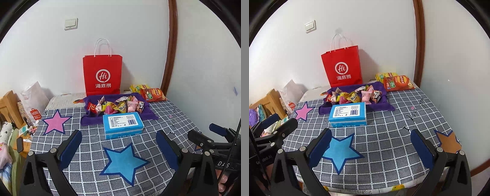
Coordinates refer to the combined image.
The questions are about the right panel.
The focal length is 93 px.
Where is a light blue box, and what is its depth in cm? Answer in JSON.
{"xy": [348, 114], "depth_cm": 35.5}
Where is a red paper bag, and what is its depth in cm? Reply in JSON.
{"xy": [342, 68], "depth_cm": 52.2}
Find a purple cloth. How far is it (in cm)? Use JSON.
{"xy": [381, 105], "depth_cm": 42.7}
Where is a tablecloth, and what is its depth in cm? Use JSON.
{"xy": [392, 120], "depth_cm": 38.5}
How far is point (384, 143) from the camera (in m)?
0.30
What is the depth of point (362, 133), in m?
0.35
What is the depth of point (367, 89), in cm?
50.1
